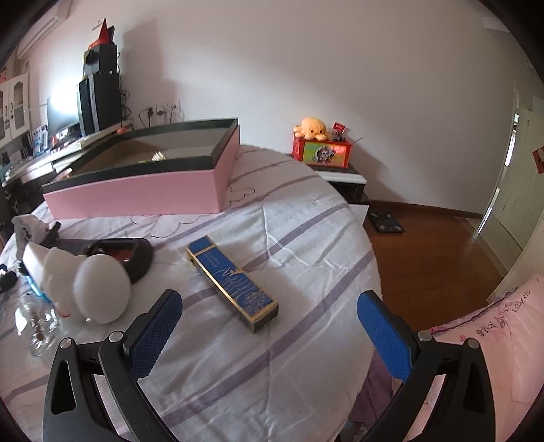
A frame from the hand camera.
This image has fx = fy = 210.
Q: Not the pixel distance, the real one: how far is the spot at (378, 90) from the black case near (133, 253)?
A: Roughly 155.7 cm.
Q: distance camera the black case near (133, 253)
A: The black case near (133, 253) sits about 13.8 cm away.
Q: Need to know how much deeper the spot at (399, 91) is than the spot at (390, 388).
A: Roughly 91.2 cm farther from the camera.
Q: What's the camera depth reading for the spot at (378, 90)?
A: The spot at (378, 90) sits about 101.6 cm away.
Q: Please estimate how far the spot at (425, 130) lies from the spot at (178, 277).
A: Straight line: 185.4 cm.
